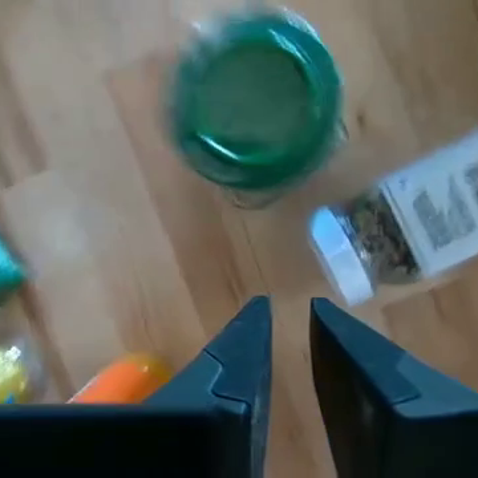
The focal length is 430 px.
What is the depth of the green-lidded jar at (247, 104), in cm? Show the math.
True size ≈ 4.5 cm
Edge pixels: (178, 151), (328, 51)
Size in pixels = sqrt((328 - 178)^2 + (151 - 51)^2) = 180 px
Distance = focal length * true size / size in pixels = 430 * 4.5 / 180 = 10.8 cm
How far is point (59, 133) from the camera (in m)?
0.221
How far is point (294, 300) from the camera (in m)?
0.218
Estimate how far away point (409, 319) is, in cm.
21.5
